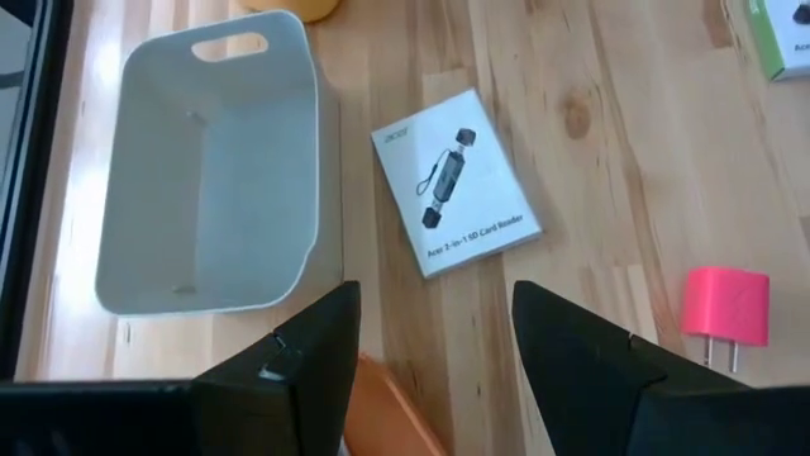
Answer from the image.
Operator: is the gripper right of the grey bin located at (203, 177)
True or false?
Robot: True.
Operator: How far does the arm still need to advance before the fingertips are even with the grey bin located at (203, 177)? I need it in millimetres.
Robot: It's 249 millimetres.
